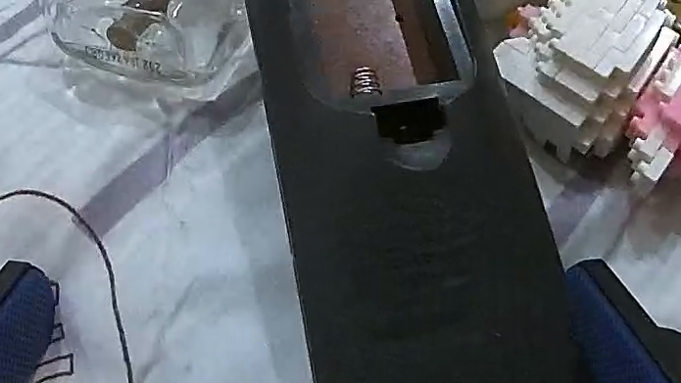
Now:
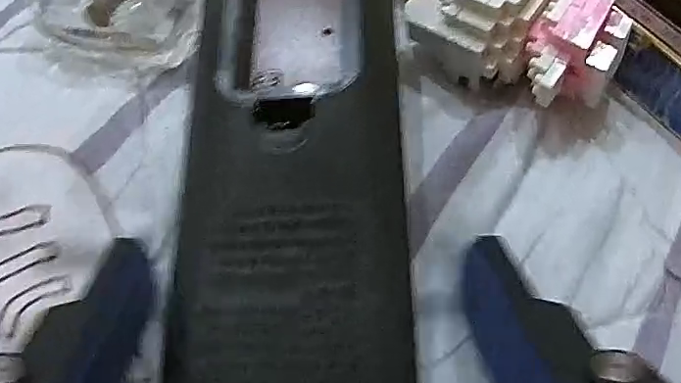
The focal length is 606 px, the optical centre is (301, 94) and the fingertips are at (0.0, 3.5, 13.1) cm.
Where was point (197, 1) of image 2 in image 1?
[242, 14]
